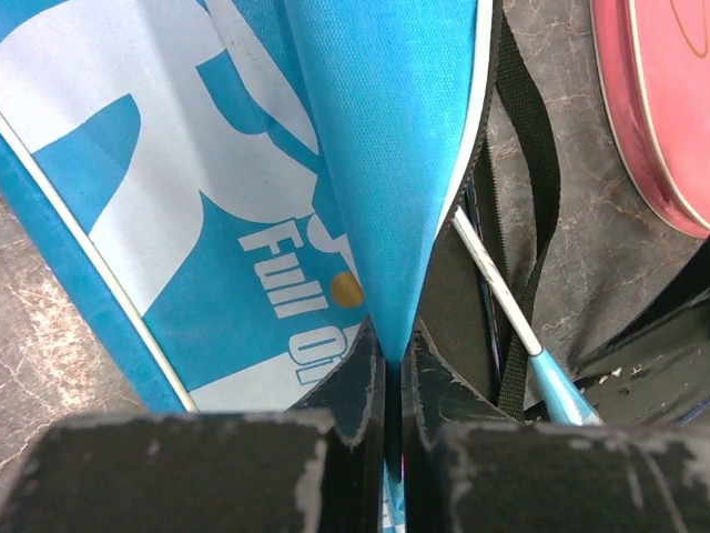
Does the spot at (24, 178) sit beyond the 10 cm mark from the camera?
Yep.
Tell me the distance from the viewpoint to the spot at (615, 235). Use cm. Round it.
28 cm.
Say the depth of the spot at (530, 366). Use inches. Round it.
10 in.
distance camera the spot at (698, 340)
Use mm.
239 mm.
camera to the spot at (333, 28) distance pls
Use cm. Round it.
10 cm.
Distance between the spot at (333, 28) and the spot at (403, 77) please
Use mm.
17 mm.
